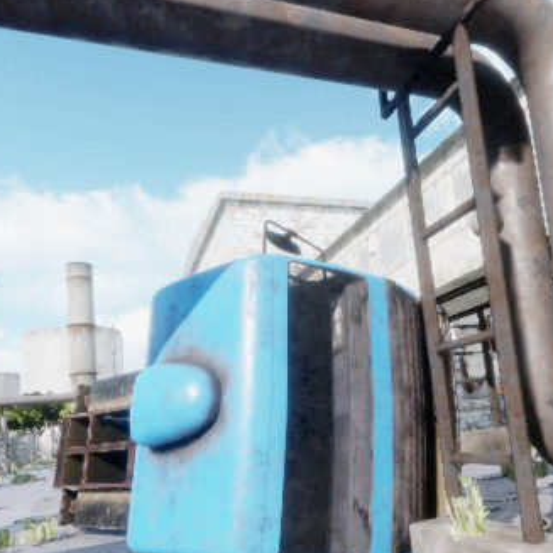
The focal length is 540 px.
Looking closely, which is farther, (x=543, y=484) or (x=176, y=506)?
(x=543, y=484)

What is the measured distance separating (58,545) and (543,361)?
878 cm

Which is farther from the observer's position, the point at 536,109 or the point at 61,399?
the point at 61,399

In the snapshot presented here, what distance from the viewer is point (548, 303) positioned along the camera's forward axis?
4916 millimetres

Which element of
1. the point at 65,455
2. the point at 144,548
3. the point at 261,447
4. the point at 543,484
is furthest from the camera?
the point at 65,455

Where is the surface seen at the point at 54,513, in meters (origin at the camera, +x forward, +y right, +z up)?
(14.08, -5.53, -6.09)

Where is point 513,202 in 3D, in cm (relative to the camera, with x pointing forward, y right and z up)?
(521, 237, 73)

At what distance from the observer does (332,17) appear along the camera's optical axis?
16.7ft

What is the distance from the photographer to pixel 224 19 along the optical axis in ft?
15.8

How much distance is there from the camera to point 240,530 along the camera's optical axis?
4.33 metres

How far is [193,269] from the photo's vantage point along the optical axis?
32.8m

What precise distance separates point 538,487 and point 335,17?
317 inches

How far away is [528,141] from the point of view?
17.8 feet

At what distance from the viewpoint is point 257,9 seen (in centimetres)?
488

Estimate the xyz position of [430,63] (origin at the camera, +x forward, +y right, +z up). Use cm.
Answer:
(507, 144, 192)

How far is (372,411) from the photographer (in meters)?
5.10

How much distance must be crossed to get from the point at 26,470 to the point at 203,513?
4894cm

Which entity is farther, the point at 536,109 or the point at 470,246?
the point at 470,246

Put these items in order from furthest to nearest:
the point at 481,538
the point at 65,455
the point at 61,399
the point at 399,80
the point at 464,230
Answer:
the point at 61,399 → the point at 464,230 → the point at 65,455 → the point at 399,80 → the point at 481,538

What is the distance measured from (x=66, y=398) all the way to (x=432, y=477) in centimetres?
3836

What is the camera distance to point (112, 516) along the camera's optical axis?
31.3 feet

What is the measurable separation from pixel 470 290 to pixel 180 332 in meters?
9.45

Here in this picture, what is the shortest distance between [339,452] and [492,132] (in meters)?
3.59
